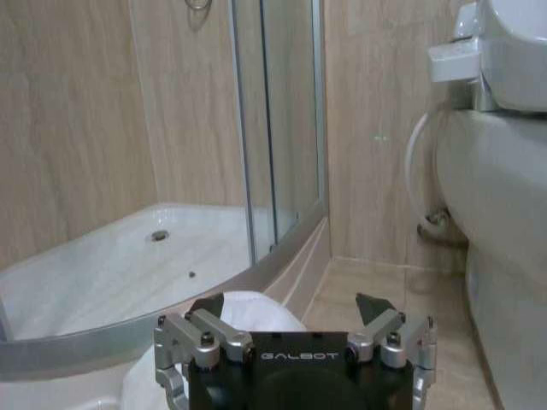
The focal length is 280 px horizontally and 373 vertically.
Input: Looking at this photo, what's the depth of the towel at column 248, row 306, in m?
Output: Approximately 0.464 m.
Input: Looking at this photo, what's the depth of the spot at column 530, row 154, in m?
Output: Approximately 0.320 m.
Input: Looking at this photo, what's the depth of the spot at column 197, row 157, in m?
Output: Approximately 1.148 m.
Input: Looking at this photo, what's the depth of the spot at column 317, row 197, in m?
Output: Approximately 0.945 m.
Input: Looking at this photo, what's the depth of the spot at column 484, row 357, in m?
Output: Approximately 0.593 m.
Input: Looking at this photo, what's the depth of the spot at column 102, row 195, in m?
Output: Approximately 1.088 m.
